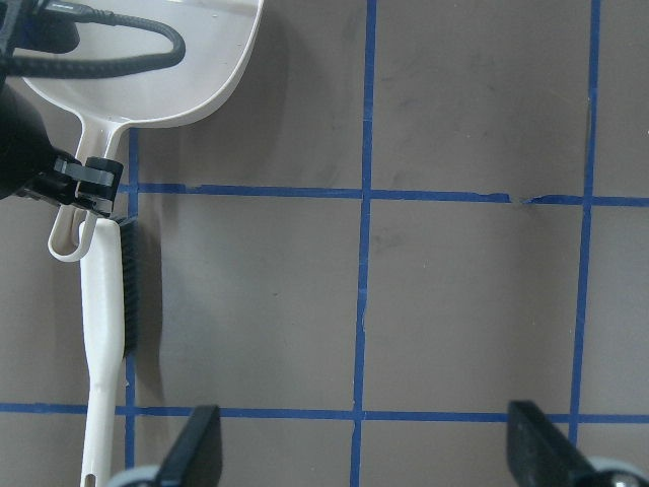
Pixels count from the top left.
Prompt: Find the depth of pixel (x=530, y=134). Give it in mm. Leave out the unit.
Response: 493

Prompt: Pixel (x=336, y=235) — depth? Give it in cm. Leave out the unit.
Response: 49.6

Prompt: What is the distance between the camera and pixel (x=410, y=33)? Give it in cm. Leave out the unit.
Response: 48.6

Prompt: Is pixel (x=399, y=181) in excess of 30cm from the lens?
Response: Yes

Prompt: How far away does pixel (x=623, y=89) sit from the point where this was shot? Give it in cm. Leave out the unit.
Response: 49.2

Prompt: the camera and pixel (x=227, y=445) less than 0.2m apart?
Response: No

